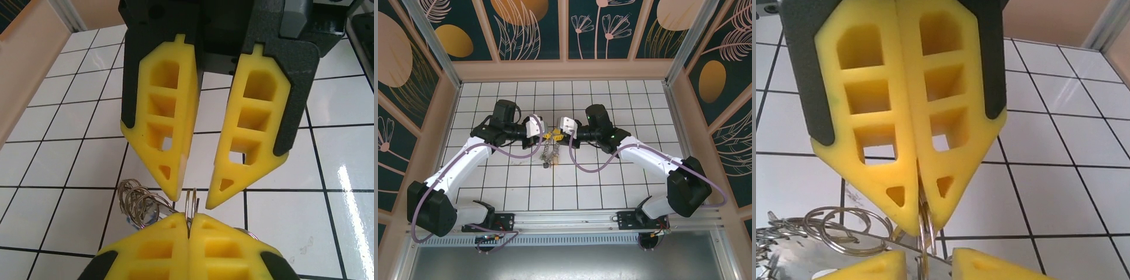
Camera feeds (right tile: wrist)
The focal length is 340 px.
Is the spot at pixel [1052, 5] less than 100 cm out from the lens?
yes
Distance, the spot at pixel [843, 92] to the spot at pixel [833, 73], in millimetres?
approx. 5 mm
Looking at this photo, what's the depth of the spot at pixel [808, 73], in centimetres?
approx. 7.8 cm
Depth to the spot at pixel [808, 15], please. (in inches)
approx. 3.0 in
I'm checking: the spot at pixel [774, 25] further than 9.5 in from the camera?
yes
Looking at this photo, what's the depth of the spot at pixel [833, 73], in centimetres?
approx. 7.9 cm
